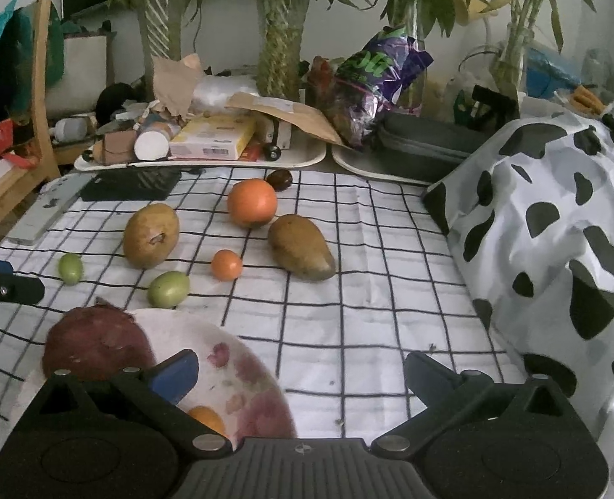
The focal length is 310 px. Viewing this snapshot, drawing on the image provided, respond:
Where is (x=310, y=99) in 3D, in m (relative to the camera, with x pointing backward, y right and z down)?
(-0.791, 0.010, -0.412)

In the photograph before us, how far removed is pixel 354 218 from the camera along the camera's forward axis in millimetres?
355

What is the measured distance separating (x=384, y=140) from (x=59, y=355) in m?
0.42

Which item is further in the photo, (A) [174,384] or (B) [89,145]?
(B) [89,145]

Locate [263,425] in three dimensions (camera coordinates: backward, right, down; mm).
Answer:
(-166, -26, 104)

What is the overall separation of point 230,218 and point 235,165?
0.13 meters

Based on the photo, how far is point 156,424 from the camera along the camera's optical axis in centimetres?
5.4

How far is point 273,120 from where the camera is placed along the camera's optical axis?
0.46 m

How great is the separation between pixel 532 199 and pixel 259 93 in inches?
17.65

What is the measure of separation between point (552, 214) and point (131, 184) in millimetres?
520

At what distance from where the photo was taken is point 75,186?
1.248 ft

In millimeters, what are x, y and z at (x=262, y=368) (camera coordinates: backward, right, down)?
(-180, -27, 71)

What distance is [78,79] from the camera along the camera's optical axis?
2.245ft

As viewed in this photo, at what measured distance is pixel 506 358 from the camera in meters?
0.23

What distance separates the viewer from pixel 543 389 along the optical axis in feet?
0.22

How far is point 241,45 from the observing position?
0.85 meters

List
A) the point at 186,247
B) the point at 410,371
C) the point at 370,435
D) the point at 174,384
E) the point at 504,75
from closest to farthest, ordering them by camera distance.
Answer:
the point at 174,384, the point at 410,371, the point at 370,435, the point at 186,247, the point at 504,75

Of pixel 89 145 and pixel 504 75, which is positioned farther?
pixel 89 145

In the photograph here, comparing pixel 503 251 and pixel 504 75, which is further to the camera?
pixel 504 75

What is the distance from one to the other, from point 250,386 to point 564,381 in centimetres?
24.2

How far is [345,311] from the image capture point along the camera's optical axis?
10.05 inches

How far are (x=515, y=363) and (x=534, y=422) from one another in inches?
8.77

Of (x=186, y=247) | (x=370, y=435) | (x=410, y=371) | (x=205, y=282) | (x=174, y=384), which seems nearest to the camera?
(x=174, y=384)
